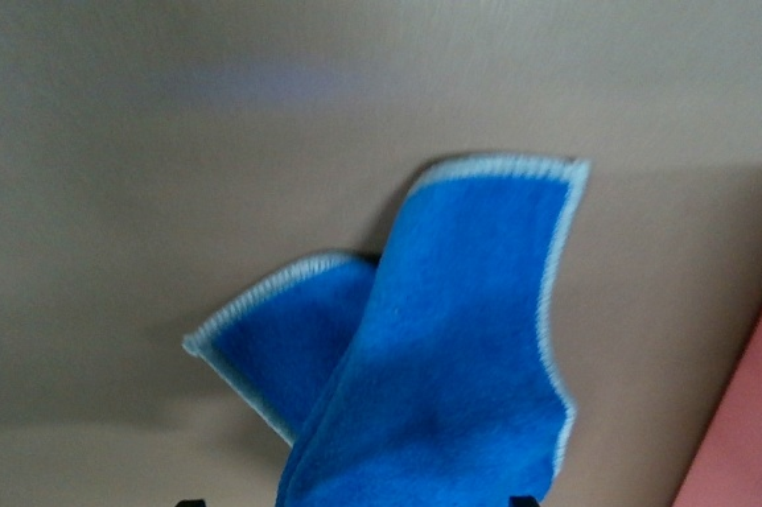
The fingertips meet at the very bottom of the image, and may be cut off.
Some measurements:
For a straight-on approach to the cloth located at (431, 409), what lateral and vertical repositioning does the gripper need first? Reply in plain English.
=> Needs 2.4 cm right and 2.5 cm up to point at the cloth located at (431, 409).
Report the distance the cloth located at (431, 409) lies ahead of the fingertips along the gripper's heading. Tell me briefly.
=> 2.0 cm ahead.
